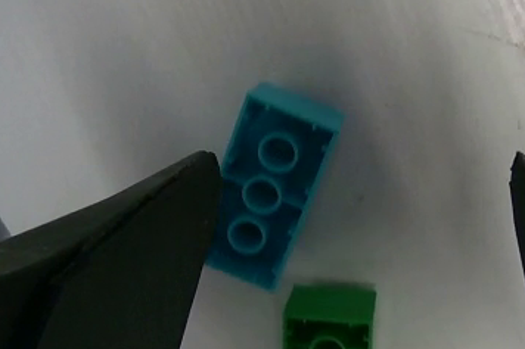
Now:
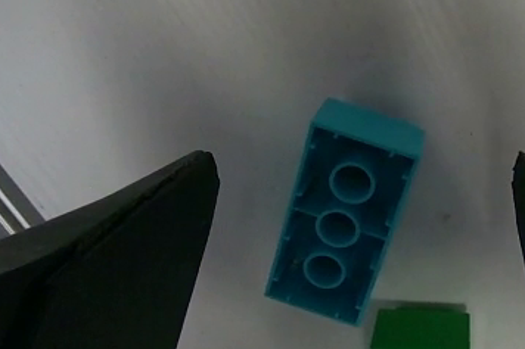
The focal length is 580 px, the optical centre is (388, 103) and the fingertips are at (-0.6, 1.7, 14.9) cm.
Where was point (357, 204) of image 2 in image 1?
[281, 174]
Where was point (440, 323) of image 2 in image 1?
[349, 295]
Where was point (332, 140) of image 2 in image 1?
[264, 113]
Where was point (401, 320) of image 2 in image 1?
[314, 292]
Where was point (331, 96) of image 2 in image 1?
[264, 78]
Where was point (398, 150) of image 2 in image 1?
[320, 124]
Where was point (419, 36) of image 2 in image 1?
[346, 32]
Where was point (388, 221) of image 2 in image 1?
[307, 190]
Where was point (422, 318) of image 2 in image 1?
[333, 291]
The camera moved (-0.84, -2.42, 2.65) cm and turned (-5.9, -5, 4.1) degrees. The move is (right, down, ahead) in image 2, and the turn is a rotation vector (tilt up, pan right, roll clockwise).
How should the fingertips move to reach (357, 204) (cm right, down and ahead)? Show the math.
Same point in image 1: (281, 174)
Lens distortion: small
Corrected for the turn = (281, 174) rotated by (5.9, 5, -4.1) degrees = (336, 119)
Disparity in y = 119 - 204 = -85 px
Pixels from centre = 119 - 103 = 16 px
Depth = (focal length * move down - pixels from centre * move ahead) / disparity = (580 * (-2.42) - 16 * 2.65) / (-85) = (-1403.6 - 42.4) / (-85) = -1446 / (-85) = 17.0 cm
Right of the camera = (x - centre x) * depth / focal length = (357 - 388) * 17.0 / 580 = -0.9 cm
Down from the camera = (y - centre y) * depth / focal length = (204 - 103) * 17.0 / 580 = 3.0 cm
Offset = (right, down, depth) - fingertips = (-0.9, 3.0, 17.0) - (-0.6, 1.7, 14.9) = (-0.3, 1.3, 2.1) cm
Would the fingertips close on that exact spot? no
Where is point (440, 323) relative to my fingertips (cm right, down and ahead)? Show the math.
Same point in image 1: (349, 295)
Lens distortion: small
Corrected for the turn = (349, 295) rotated by (5.9, 5, -4.1) degrees = (411, 231)
Disparity in y = 231 - 323 = -92 px
Pixels from centre = 231 - 103 = 128 px
Depth = (focal length * move down - pixels from centre * move ahead) / disparity = (580 * (-2.42) - 128 * 2.65) / (-92) = (-1403.6 - 339.2) / (-92) = -1742.8 / (-92) = 18.9 cm
Right of the camera = (x - centre x) * depth / focal length = (440 - 388) * 18.9 / 580 = 1.7 cm
Down from the camera = (y - centre y) * depth / focal length = (323 - 103) * 18.9 / 580 = 7.2 cm
Offset = (right, down, depth) - fingertips = (1.7, 7.2, 18.9) - (-0.6, 1.7, 14.9) = (2.3, 5.5, 4.0) cm
Would the fingertips close on that exact spot? no
